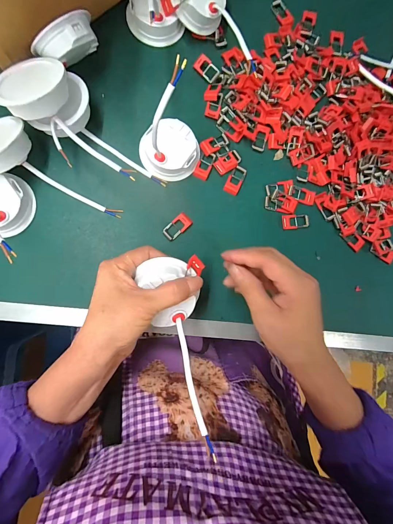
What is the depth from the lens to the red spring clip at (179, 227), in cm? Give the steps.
Edge pixels: (166, 238), (188, 217)
True size across the line of sight ≈ 3.7 cm
Size in the image = √((188 − 166)² + (238 − 217)²) = 30 px
Focal length ≈ 270 px
Depth = focal length × true size / size in the image = 270 × 3.7 / 30 = 33.3 cm
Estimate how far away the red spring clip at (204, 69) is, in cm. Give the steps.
Edge pixels: (196, 59), (216, 79)
True size across the line of sight ≈ 3.5 cm
Size in the image = √((216 − 196)² + (79 − 59)²) = 28 px
Depth = focal length × true size / size in the image = 270 × 3.5 / 28 = 33.8 cm
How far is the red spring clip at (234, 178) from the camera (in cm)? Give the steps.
Edge pixels: (241, 166), (229, 194)
True size across the line of sight ≈ 3.8 cm
Size in the image = √((241 − 229)² + (194 − 166)²) = 30 px
Depth = focal length × true size / size in the image = 270 × 3.8 / 30 = 34.2 cm
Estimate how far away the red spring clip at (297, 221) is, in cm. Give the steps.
Edge pixels: (281, 222), (309, 221)
True size across the line of sight ≈ 3.6 cm
Size in the image = √((309 − 281)² + (222 − 221)²) = 28 px
Depth = focal length × true size / size in the image = 270 × 3.6 / 28 = 34.7 cm
